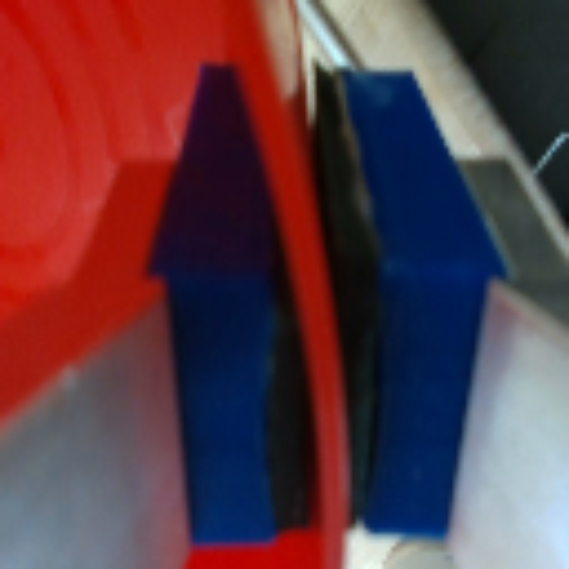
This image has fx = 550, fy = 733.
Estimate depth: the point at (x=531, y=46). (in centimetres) It's about 33.3 centimetres away.
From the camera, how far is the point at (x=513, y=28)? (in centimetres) 33.3 centimetres or so.
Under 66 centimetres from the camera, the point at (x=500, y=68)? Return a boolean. True
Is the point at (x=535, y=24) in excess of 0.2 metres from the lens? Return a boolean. True
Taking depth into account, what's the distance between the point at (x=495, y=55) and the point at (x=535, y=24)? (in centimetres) The distance is about 2.6 centimetres.
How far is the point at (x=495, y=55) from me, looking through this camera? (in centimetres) The point at (x=495, y=55) sits about 33.7 centimetres away.
